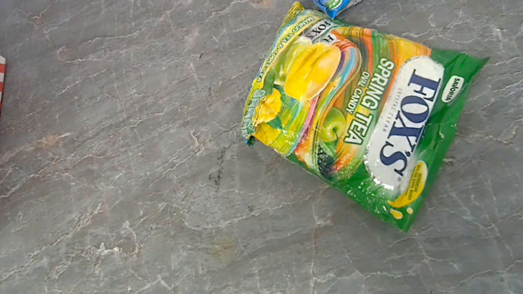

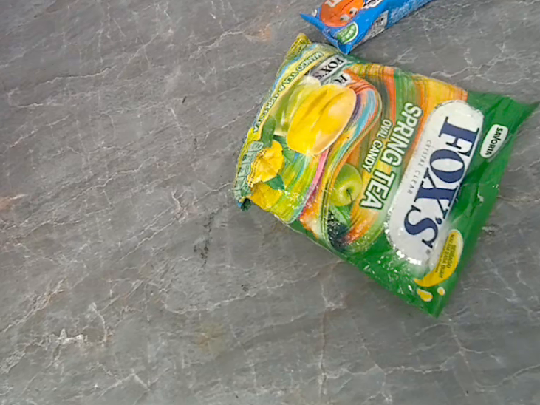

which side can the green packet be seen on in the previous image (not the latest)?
right
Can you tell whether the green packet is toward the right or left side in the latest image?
right
